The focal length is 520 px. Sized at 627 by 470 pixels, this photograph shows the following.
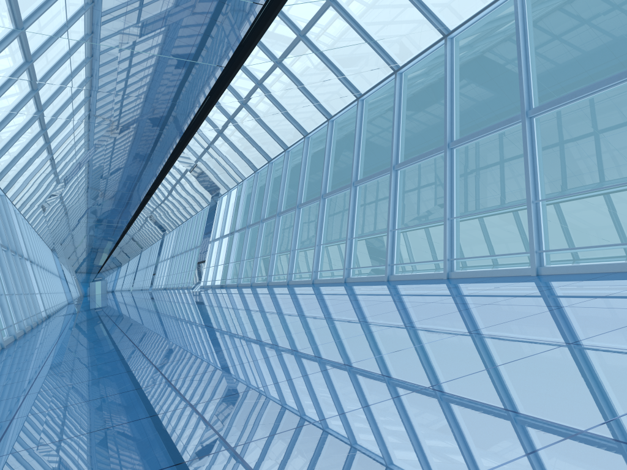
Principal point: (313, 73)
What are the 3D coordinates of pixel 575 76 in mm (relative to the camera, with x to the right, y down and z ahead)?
(27489, 278, 54314)

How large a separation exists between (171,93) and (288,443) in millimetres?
7273

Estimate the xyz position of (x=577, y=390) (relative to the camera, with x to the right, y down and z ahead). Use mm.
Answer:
(1125, 1351, 2207)

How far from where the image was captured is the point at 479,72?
5156 cm

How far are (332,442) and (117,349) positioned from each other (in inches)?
209

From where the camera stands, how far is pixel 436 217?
41.0m

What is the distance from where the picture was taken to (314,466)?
6.14 ft

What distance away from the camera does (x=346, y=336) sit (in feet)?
14.9

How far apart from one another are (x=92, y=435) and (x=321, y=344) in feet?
6.71

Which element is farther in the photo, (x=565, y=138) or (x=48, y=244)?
(x=565, y=138)

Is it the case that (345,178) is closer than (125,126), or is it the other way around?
(125,126)

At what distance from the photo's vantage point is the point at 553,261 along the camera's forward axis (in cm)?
4599

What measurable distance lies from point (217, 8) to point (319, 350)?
385 cm

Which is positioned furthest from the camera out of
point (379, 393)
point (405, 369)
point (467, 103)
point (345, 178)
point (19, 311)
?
point (467, 103)

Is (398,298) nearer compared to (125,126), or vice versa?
(398,298)

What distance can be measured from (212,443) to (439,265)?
40500 mm

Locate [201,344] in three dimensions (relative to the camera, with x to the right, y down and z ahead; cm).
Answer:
(-120, 291, 557)

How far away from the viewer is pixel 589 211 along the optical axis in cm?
4920

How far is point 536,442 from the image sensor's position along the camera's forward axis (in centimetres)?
176

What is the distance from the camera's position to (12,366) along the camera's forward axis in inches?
251

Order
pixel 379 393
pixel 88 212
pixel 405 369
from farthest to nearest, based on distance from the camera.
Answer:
1. pixel 88 212
2. pixel 405 369
3. pixel 379 393

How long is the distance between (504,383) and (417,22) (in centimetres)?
688

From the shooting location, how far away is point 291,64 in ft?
28.6
